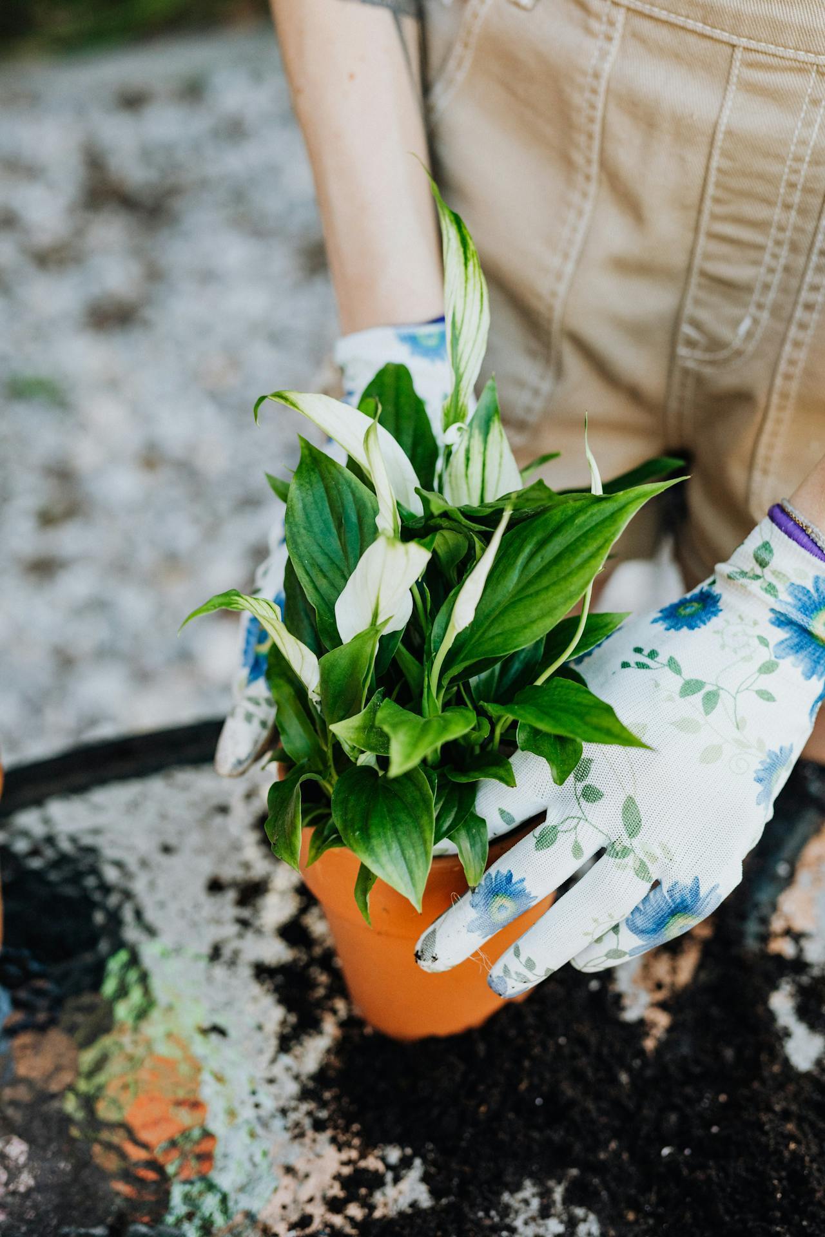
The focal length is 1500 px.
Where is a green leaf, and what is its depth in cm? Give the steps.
Pixel: (463, 308)
Opposite edges: (430, 180), (465, 419)
Size in the image = √((465 − 430)² + (419 − 180)²) = 242 px
Real size ≈ 8.7 cm
Depth = focal length × real size / size in the image = 1500 × 8.7 / 242 = 53.9 cm
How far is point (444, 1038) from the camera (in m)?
0.637
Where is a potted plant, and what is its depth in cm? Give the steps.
Pixel: (427, 656)
Opposite edges: (383, 1027), (458, 216)
Size in the image = √((458 − 383)² + (1027 − 216)²) = 814 px
Real size ≈ 29.1 cm
Depth = focal length × real size / size in the image = 1500 × 29.1 / 814 = 53.6 cm
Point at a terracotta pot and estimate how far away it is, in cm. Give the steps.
Pixel: (395, 945)
Opposite edges: (301, 856), (488, 1015)
Size in the image = √((488 − 301)² + (1015 − 856)²) = 245 px
Real size ≈ 9.8 cm
Depth = focal length × real size / size in the image = 1500 × 9.8 / 245 = 60.0 cm
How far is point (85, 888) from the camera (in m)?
0.689
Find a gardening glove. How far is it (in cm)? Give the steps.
Pixel: (267, 575)
Opposite edges: (215, 768), (412, 326)
Size in the image = √((412 − 215)² + (768 − 326)²) = 484 px
Real size ≈ 21.1 cm
Depth = focal length × real size / size in the image = 1500 × 21.1 / 484 = 65.4 cm
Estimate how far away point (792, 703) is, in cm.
55.8
